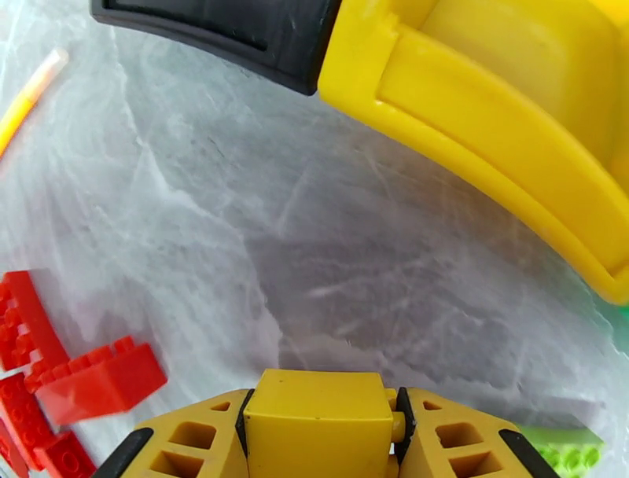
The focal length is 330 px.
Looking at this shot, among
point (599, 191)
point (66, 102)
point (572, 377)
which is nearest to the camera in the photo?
point (599, 191)

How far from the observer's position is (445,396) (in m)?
0.108

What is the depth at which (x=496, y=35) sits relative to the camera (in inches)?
4.00

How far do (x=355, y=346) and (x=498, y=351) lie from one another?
0.055 m

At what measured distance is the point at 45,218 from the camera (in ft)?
0.407

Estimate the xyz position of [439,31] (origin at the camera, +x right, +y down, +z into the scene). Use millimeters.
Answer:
(45, -81, 103)

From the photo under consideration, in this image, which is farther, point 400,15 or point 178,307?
point 178,307

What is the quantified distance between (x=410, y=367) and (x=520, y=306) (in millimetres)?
48

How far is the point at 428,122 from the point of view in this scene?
7.3 centimetres

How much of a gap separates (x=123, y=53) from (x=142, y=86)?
31mm

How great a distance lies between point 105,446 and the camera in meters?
0.122

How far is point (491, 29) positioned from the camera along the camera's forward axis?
4.00 inches

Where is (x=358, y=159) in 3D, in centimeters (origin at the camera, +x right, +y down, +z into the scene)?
(1.2, -2.8, 11.0)

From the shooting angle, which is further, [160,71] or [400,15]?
[160,71]

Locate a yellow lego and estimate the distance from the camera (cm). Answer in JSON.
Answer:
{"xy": [319, 417], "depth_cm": 7.0}

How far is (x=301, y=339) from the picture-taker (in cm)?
11.2

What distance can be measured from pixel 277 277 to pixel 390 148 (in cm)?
5.8

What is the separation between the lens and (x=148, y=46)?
11.8cm
